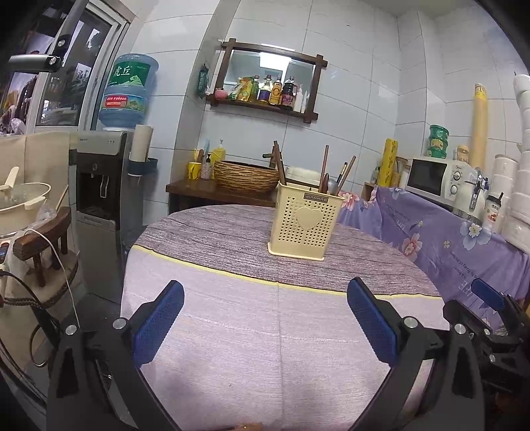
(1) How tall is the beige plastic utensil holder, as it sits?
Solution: It stands 14.2 centimeters high.
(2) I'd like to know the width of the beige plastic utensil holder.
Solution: 13.2 centimeters wide.
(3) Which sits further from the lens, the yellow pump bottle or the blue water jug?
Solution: Farther: the yellow pump bottle
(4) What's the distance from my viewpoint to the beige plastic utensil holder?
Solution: Maybe 42.1 centimeters.
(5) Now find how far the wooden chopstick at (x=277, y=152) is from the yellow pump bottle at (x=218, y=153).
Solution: Estimated: 93.1 centimeters.
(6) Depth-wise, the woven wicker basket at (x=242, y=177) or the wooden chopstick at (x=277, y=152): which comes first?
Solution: The wooden chopstick.
